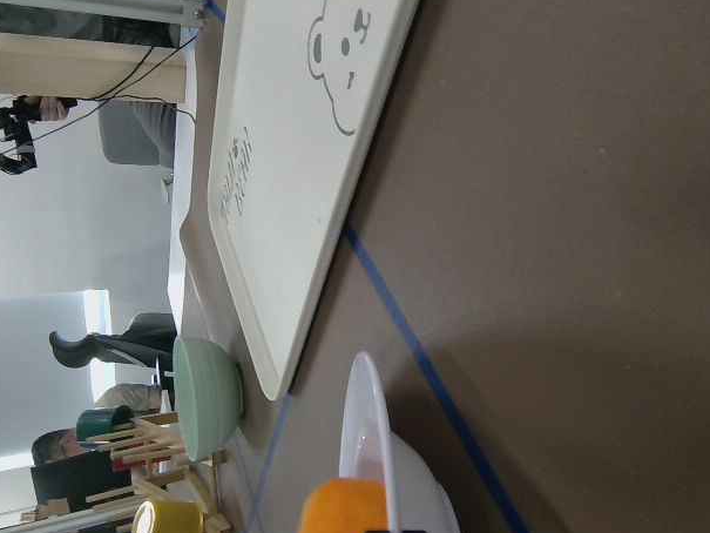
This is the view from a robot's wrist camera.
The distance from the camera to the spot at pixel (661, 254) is 16 cm.
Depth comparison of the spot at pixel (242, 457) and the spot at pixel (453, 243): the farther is the spot at pixel (242, 457).
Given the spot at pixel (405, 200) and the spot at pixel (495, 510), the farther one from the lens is the spot at pixel (405, 200).
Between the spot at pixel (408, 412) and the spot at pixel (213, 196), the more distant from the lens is the spot at pixel (213, 196).
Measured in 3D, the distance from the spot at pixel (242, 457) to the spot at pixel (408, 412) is 47 cm.
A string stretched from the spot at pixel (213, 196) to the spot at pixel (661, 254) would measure 58 cm.
